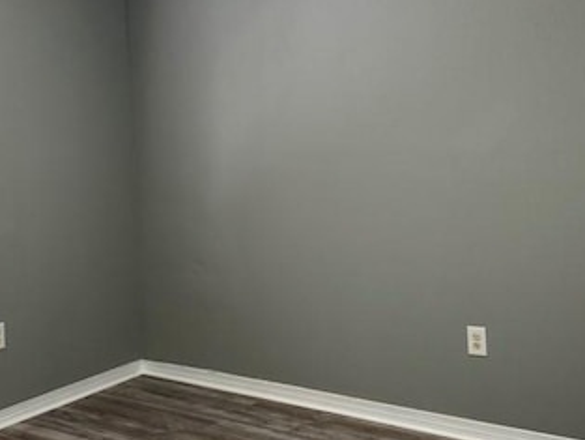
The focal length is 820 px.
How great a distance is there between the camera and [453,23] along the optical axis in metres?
3.41

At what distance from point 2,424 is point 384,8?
8.28 feet

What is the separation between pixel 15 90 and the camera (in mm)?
3735

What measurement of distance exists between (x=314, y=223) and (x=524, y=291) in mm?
982

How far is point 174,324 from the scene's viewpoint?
172 inches

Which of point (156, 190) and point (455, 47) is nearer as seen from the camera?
point (455, 47)

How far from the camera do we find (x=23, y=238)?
3793 mm

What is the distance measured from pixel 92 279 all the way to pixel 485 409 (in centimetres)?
200

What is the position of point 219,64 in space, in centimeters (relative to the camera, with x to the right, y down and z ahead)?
(-36, -77, 406)

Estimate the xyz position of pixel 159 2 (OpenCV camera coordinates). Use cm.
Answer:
(-69, -113, 421)

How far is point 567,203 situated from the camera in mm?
3247

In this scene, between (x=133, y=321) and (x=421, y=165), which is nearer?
(x=421, y=165)

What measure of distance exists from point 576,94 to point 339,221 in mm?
1142

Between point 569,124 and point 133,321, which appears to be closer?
point 569,124

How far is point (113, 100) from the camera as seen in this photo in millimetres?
4266

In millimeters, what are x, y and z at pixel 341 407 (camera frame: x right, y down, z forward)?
(219, 863, 3863)

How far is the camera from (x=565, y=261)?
327 centimetres

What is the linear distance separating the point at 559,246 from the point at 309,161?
1.16 meters

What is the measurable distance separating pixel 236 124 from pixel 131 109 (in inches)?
27.0

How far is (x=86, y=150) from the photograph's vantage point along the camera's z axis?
4.13 m

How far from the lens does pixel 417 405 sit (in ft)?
12.0
